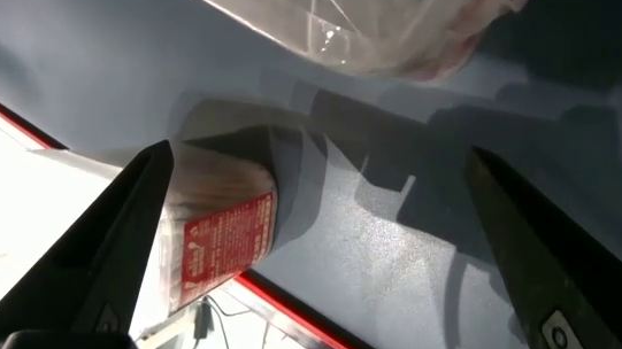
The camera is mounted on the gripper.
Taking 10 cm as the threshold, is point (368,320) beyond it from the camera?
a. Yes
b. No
a.
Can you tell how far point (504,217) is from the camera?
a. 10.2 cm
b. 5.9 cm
a.
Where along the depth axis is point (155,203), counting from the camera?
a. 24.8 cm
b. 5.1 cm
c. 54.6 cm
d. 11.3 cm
d.
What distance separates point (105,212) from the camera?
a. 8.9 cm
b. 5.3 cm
a.
